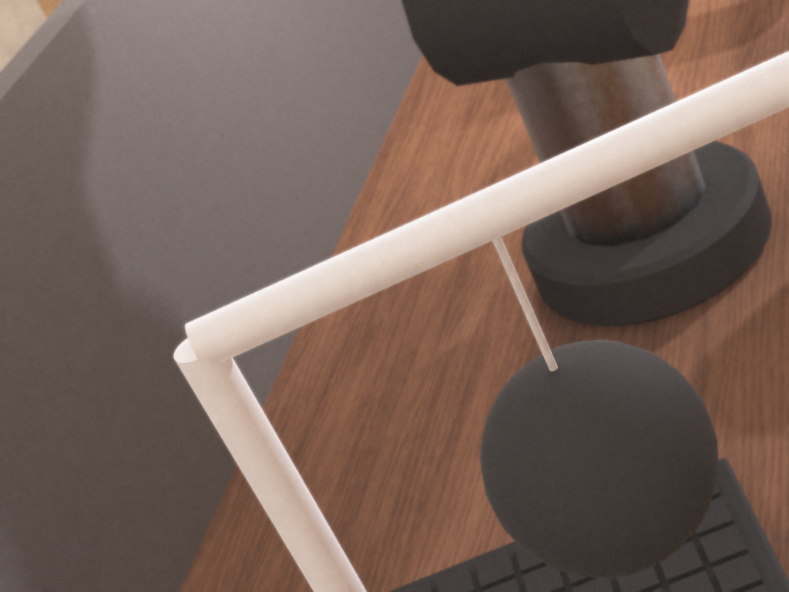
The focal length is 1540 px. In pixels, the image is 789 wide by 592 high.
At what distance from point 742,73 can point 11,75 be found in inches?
19.47

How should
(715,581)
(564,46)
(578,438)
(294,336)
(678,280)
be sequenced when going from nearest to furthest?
1. (578,438)
2. (715,581)
3. (564,46)
4. (678,280)
5. (294,336)

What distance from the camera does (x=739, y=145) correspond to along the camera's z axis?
0.91 meters

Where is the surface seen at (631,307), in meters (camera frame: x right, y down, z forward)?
(0.123, 0.006, 0.799)

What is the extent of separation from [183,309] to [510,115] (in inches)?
13.13

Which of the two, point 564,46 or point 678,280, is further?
point 678,280

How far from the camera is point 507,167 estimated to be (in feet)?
3.31

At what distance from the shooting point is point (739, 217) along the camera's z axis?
794 mm

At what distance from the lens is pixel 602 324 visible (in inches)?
32.04

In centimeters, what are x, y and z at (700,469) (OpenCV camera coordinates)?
(7.0, 4.0, 35.1)

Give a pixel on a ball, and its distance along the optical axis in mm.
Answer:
[599, 459], 342 mm

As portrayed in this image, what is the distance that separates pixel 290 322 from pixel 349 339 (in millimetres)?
579

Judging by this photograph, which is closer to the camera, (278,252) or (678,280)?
(678,280)

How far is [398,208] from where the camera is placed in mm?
1022

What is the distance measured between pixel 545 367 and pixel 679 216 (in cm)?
46.6

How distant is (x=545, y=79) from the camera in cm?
76.2

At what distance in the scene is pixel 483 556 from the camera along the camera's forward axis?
2.260 ft

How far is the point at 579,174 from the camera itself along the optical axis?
1.075ft
